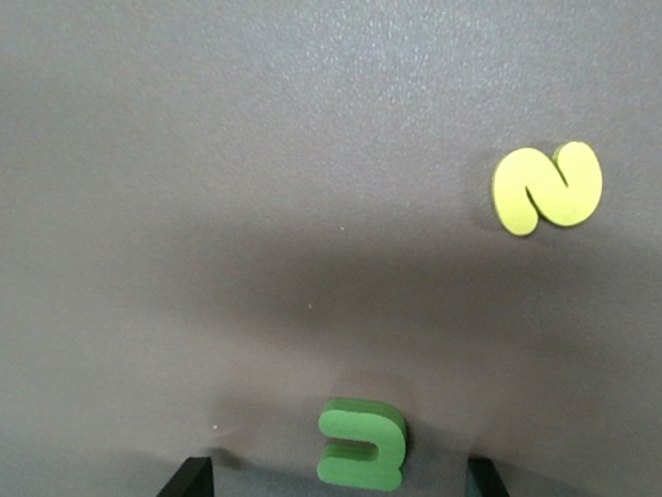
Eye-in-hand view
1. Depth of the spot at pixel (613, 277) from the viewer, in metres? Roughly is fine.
About 0.13 metres.
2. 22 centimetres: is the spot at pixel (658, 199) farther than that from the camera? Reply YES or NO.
NO.
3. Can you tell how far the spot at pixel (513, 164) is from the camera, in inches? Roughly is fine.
About 5 inches.
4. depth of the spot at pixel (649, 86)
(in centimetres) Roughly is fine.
About 12 centimetres.
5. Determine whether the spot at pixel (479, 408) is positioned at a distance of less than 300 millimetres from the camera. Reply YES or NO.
YES.
